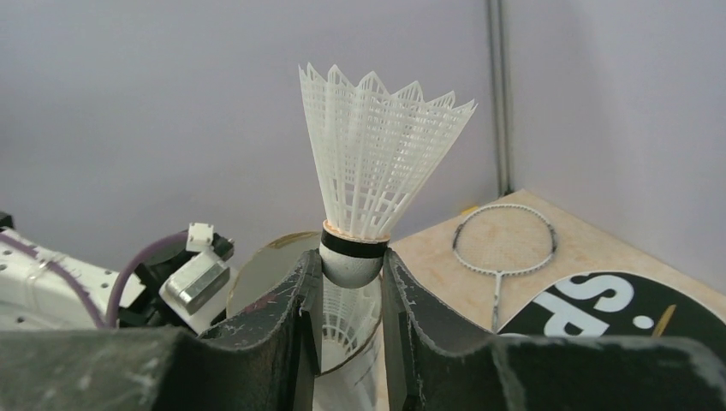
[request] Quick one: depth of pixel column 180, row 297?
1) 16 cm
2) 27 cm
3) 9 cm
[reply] 2)
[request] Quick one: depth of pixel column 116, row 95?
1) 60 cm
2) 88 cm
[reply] 1)
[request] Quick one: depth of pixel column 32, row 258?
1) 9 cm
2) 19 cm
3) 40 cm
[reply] 3)
